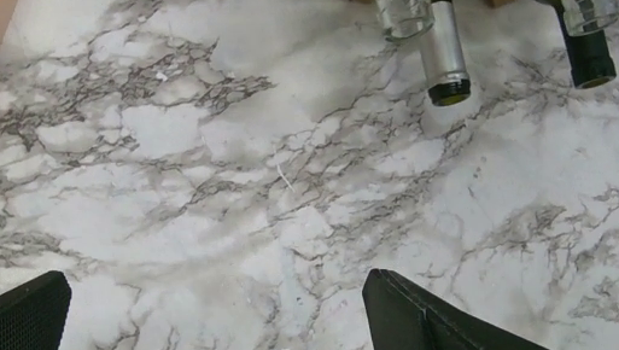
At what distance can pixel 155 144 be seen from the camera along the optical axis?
1.224 feet

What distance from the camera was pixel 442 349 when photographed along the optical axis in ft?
0.325

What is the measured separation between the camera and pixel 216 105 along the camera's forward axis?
1.316ft

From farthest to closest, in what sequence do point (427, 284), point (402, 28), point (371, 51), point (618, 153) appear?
point (618, 153) → point (371, 51) → point (427, 284) → point (402, 28)

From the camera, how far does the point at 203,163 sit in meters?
0.386

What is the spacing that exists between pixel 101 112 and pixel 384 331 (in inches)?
11.57

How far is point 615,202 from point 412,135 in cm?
24.1

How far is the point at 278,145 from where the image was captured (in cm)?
41.6

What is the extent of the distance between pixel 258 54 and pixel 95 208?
17.9cm

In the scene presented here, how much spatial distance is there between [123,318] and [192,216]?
0.086m

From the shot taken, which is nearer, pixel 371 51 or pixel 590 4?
pixel 590 4

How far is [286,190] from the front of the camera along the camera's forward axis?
410 mm

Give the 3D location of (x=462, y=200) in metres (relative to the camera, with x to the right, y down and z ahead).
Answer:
(0.133, 0.024, 0.480)

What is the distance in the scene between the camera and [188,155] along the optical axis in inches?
15.06

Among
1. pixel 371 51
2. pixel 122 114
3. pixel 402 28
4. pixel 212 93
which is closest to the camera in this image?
pixel 402 28

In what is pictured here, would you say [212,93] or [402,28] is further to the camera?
[212,93]

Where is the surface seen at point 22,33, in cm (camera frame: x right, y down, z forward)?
(-20.2, -10.0, 35.1)

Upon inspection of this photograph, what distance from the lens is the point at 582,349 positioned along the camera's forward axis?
0.499m

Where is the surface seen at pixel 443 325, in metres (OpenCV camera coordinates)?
(0.025, 0.029, 0.102)

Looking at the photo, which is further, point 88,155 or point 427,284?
point 427,284

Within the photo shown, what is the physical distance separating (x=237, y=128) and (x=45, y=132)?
5.49 inches

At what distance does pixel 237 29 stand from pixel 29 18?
0.510 ft

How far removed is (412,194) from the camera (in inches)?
18.05
